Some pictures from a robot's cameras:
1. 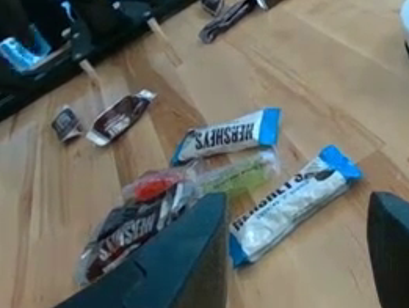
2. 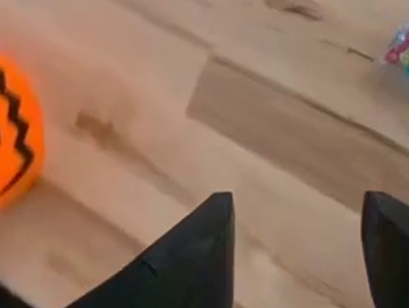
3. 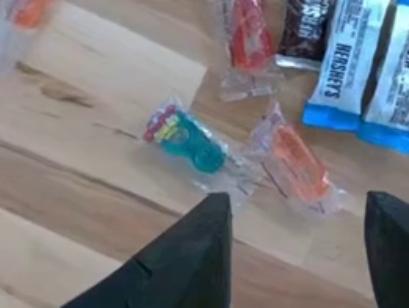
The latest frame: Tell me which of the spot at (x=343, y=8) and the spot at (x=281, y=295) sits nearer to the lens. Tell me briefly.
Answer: the spot at (x=343, y=8)
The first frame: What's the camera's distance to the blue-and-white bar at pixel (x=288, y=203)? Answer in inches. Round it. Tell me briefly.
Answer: Somewhere near 12 inches.
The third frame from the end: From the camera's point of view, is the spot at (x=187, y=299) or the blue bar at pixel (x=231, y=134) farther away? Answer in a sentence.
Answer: The blue bar at pixel (x=231, y=134) is farther.
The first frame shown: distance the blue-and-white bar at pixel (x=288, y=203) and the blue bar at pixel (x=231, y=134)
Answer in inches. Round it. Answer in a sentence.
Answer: I'd say 4 inches.
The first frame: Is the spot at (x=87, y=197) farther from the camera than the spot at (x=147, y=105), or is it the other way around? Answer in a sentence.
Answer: The spot at (x=147, y=105) is farther.
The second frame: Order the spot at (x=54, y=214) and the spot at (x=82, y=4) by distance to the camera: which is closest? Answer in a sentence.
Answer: The spot at (x=82, y=4) is in front.
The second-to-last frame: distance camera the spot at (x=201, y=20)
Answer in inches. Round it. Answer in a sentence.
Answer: It's 11 inches away.
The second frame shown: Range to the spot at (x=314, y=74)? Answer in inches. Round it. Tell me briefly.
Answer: Maybe 10 inches.
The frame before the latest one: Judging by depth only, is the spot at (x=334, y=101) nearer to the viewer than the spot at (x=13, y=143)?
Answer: Yep.
